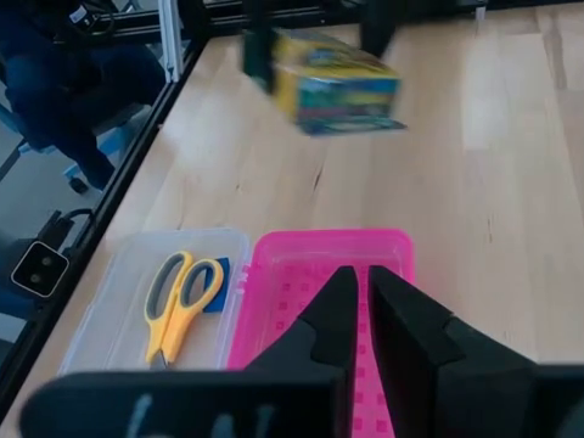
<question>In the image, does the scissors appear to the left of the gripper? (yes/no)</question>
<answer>yes</answer>
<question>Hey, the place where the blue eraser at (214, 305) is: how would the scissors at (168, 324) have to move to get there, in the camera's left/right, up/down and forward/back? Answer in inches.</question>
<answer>right 1.4 inches, then up 0.5 inches, then forward 0.5 inches</answer>
